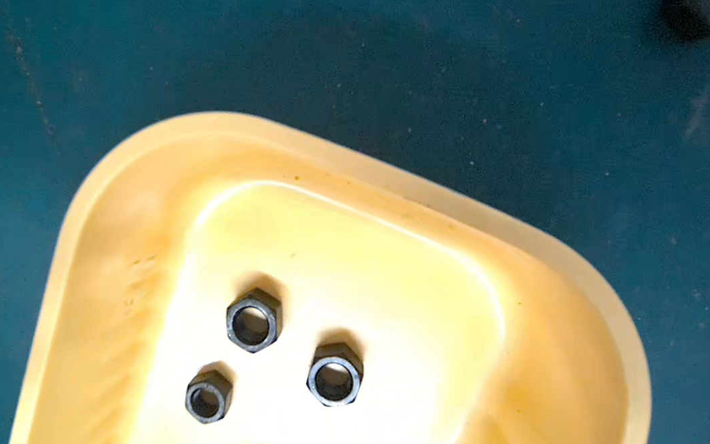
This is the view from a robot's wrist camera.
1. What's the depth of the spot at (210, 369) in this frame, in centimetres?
approx. 18.6 centimetres
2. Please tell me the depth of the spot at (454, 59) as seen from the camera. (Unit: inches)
approx. 7.1 inches
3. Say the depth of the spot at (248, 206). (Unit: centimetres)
approx. 18.1 centimetres
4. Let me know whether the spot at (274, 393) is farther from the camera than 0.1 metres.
yes
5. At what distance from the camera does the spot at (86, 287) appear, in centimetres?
approx. 12.7 centimetres
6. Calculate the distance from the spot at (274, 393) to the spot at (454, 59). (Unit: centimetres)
approx. 14.2 centimetres
